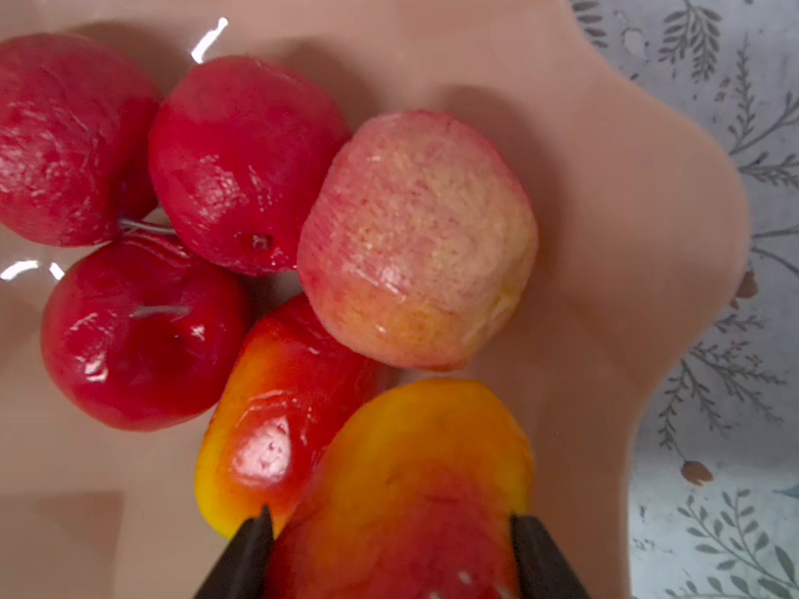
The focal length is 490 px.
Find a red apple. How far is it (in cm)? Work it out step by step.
Position in the image: (248, 135)
Endpoints: (198, 254), (278, 65)
Span in pixels = sqrt((278 - 198)^2 + (254 - 65)^2) = 205 px
Physical span ≈ 5.5 cm
Depth = focal length * physical span / span in pixels = 490 * 5.5 / 205 = 13.1 cm
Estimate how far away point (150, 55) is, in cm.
16.7
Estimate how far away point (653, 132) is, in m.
0.104
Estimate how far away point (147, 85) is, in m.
0.149
